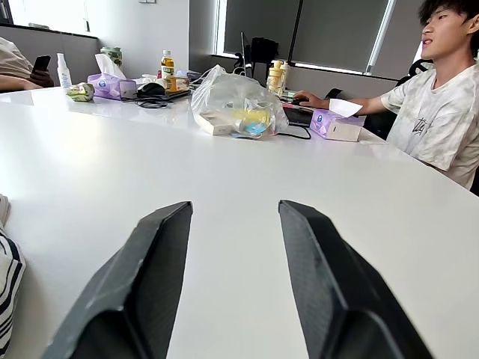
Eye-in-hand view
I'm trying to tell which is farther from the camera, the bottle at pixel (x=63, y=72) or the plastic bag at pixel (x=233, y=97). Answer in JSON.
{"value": "bottle"}
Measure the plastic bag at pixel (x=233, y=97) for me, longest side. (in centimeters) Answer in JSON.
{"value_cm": 25.7}
